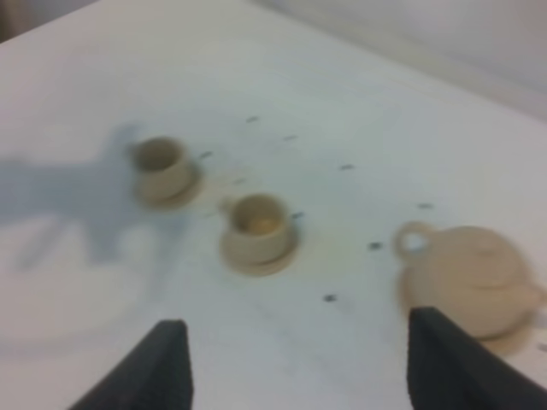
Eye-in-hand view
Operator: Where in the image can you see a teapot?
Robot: (474, 273)
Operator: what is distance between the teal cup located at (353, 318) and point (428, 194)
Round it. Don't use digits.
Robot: Teal cup not visible
